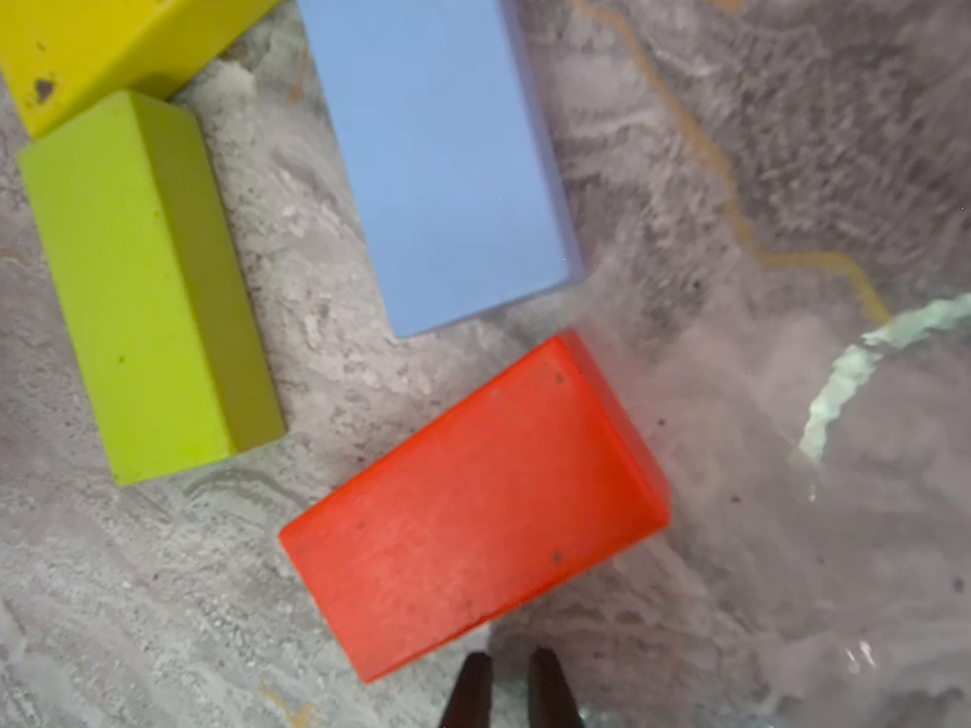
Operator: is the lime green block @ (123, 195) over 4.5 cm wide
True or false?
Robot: false
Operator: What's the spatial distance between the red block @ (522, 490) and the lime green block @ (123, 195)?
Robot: 8.2 cm
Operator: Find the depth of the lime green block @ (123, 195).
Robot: 9.1 cm
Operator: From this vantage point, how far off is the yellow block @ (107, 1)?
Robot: 8.6 cm
